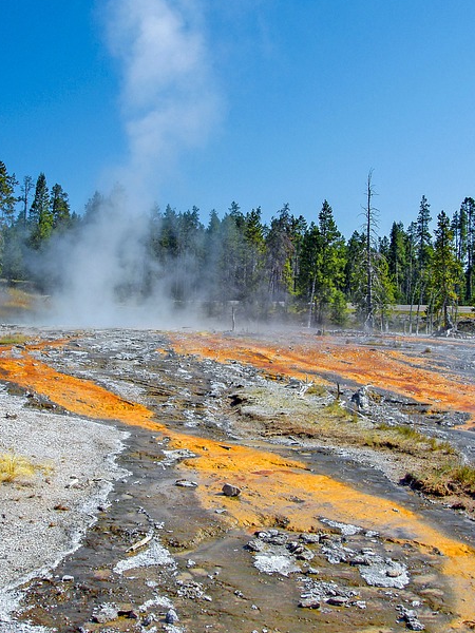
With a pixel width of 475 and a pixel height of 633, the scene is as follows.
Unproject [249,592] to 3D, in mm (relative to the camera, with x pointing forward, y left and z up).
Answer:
(5770, -125, -2829)

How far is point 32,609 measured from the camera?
5.08 m

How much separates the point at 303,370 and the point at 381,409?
6.96 metres

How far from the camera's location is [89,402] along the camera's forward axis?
50.8ft

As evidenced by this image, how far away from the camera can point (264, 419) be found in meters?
15.0

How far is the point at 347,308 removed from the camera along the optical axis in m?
68.8

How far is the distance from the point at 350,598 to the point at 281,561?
1019 millimetres

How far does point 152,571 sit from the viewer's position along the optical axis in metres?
6.03

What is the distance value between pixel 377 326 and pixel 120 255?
2963 cm

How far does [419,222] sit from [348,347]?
145ft

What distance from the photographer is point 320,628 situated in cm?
519

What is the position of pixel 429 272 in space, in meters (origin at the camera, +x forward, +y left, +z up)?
(67.12, -22.93, 5.24)

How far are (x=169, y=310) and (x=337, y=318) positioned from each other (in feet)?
62.0

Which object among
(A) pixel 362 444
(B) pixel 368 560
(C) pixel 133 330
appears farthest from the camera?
(C) pixel 133 330

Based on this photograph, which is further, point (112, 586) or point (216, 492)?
point (216, 492)

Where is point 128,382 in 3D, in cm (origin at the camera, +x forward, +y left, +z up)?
(1933, 376, -227)

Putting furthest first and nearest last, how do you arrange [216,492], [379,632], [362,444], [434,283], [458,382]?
[434,283], [458,382], [362,444], [216,492], [379,632]

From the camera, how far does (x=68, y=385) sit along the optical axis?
17.4m

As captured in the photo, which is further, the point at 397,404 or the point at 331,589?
the point at 397,404

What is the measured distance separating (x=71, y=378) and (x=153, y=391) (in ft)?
10.1

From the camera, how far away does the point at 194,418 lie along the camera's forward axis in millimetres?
15135

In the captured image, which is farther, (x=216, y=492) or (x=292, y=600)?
(x=216, y=492)

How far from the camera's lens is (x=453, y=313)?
206 feet
